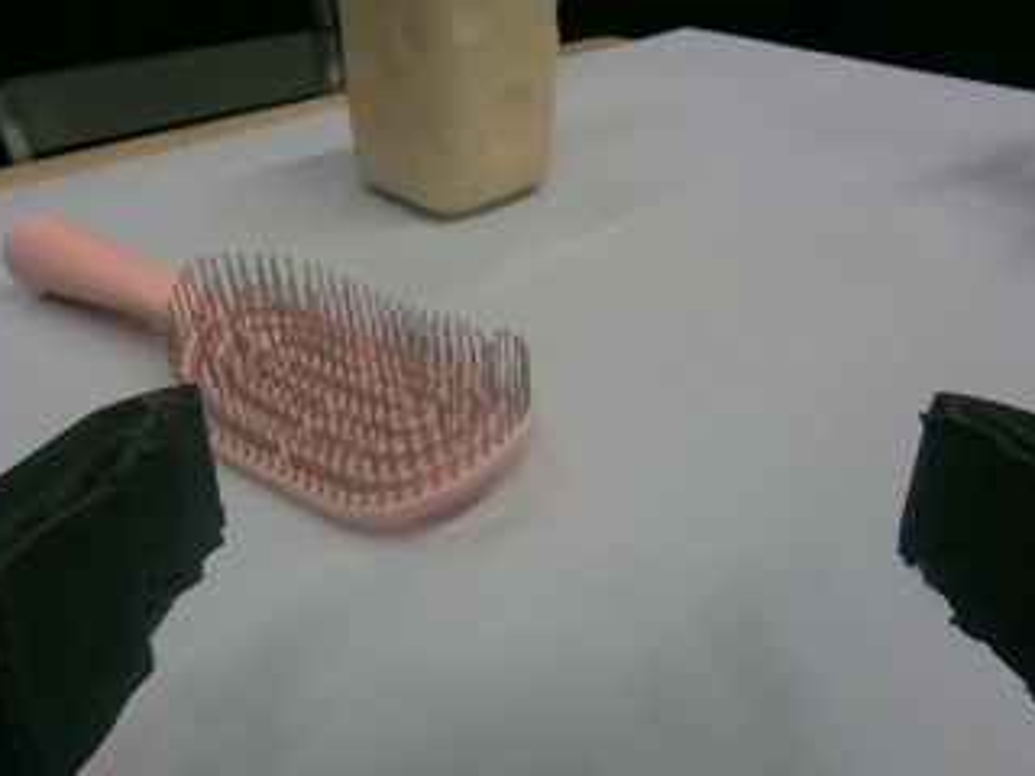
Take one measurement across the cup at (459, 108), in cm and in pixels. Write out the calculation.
Physical span ≈ 9.8 cm
Edge pixels: (350, 108), (554, 108)
Span in the image = 554 - 350 = 204 px
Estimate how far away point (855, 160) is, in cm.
40.8
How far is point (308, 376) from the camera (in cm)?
22.4
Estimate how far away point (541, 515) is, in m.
0.192
